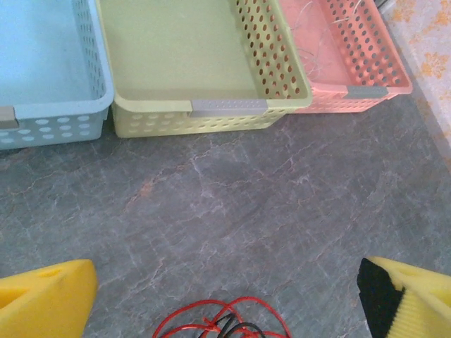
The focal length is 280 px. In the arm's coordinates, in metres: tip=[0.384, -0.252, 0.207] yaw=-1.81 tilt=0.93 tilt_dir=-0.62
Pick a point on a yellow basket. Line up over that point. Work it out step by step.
Yellow basket: pixel (201, 66)
Where the gripper would land: (137, 278)
Offset right in the image ≈ 0.052 m
Offset up in the image ≈ 0.257 m
Image right, in the arm's axes = (cos(yaw), sin(yaw)) = (cos(-1.81), sin(-1.81)) = (-0.237, -0.972)
Image up, in the arm's axes = (-sin(yaw), cos(yaw)) = (0.972, -0.237)
Move = offset right × image right + offset up × image up = 0.052 × (-0.237, -0.972) + 0.257 × (0.972, -0.237) = (0.237, -0.111) m
Goal = tip + move = (0.384, -0.252) + (0.237, -0.111) = (0.621, -0.363) m
Distance to move = √(0.237² + (-0.111)²) = 0.262 m
Lined up before the move (within 0.02 m)? 0.262 ≥ 0.02, so no
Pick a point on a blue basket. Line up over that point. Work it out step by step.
Blue basket: pixel (57, 91)
Where the gripper would land: (137, 278)
Offset right in the image ≈ -0.098 m
Offset up in the image ≈ 0.175 m
Image right, in the arm's axes = (cos(yaw), sin(yaw)) = (cos(-1.81), sin(-1.81)) = (-0.237, -0.972)
Image up, in the arm's axes = (-sin(yaw), cos(yaw)) = (0.972, -0.237)
Move = offset right × image right + offset up × image up = -0.098 × (-0.237, -0.972) + 0.175 × (0.972, -0.237) = (0.193, 0.054) m
Goal = tip + move = (0.384, -0.252) + (0.193, 0.054) = (0.577, -0.198) m
Distance to move = √(0.193² + 0.054²) = 0.200 m
Lined up before the move (within 0.02 m)? 0.200 ≥ 0.02, so no
